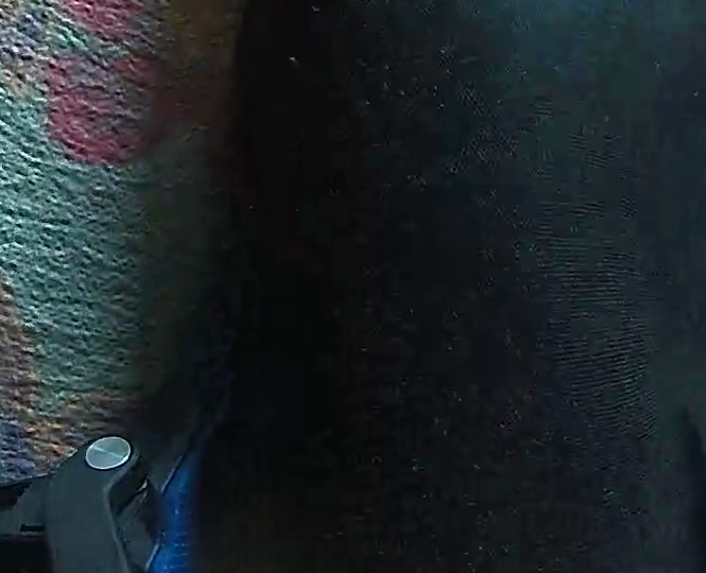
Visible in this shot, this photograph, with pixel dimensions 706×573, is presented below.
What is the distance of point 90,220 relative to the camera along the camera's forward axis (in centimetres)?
10.6

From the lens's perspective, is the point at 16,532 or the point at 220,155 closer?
the point at 16,532

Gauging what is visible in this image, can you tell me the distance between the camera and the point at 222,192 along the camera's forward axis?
0.406 ft

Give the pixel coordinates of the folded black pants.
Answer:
[502,180]

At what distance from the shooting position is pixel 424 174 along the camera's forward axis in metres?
0.108

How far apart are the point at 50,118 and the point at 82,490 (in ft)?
0.192

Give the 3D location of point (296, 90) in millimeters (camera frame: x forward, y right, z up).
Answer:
(107, -10, 32)

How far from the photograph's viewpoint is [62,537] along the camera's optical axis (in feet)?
0.239

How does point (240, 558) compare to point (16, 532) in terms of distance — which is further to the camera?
point (240, 558)

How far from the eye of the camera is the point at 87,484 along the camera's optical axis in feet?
0.271

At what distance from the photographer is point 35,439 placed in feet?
0.316

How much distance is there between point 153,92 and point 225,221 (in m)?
0.028

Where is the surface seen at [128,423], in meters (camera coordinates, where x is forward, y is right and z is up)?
(0.109, -0.039, -0.025)

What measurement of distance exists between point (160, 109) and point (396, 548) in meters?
0.087

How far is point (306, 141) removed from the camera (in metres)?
0.106

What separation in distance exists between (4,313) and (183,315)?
0.110 feet

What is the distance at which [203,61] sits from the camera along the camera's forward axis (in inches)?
4.71
